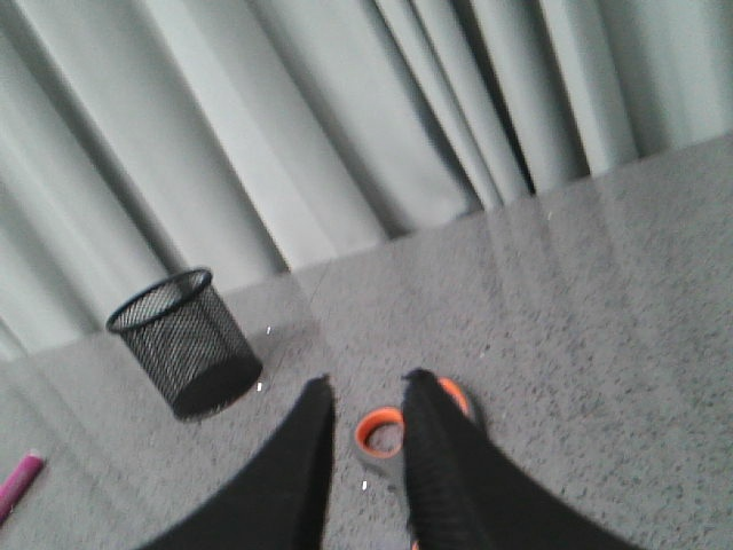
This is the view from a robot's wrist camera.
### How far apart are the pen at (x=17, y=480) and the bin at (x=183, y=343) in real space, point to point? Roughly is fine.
About 18 cm.

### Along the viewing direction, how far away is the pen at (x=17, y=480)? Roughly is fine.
About 46 cm.

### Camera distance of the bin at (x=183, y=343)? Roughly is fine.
About 44 cm.

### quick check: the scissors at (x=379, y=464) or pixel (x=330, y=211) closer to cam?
The scissors at (x=379, y=464).

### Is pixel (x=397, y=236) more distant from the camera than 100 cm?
No.

